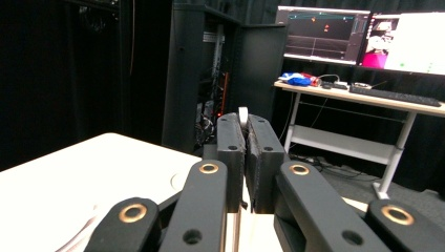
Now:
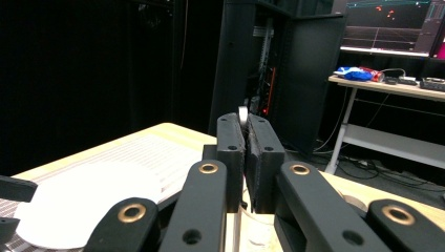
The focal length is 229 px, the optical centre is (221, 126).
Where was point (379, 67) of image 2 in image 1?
[318, 73]
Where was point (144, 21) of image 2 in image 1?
[86, 24]
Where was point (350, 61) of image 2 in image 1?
[294, 67]
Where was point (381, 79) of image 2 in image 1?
[319, 84]
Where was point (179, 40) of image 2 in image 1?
[127, 45]
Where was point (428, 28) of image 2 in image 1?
[354, 40]
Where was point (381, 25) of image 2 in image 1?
[317, 36]
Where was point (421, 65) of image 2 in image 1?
[351, 72]
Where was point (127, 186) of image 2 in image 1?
[55, 206]
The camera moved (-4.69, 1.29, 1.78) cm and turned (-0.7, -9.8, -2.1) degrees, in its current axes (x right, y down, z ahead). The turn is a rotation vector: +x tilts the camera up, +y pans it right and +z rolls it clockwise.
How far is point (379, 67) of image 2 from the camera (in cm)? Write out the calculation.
Same point in image 1: (318, 73)
Lens distortion: small
Corrected for the turn = (318, 73) rotated by (0.7, 9.8, 2.1) degrees = (371, 70)
Shift in x = 371 - 379 = -8 px, too small to triangulate
Depth ≈ 160.0 cm
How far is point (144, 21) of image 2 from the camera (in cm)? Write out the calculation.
Same point in image 1: (86, 24)
Lens distortion: small
Corrected for the turn = (86, 24) rotated by (0.7, 9.8, 2.1) degrees = (137, 25)
Shift in x = 137 - 144 = -7 px, too small to triangulate
Depth ≈ 130.6 cm
